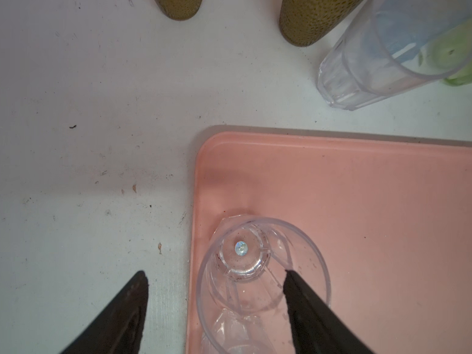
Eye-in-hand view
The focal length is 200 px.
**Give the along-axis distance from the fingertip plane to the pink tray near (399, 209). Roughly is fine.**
120 millimeters

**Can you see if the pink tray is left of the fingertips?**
no

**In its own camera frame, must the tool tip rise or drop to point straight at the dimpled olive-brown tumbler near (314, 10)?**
up

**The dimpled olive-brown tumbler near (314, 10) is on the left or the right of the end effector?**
right

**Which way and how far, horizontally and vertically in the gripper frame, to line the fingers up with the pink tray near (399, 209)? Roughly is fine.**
right: 206 millimeters, then down: 51 millimeters

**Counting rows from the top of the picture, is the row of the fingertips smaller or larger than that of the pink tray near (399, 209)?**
larger

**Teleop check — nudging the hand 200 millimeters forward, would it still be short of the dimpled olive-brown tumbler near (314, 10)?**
no

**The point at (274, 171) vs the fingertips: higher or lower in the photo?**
higher

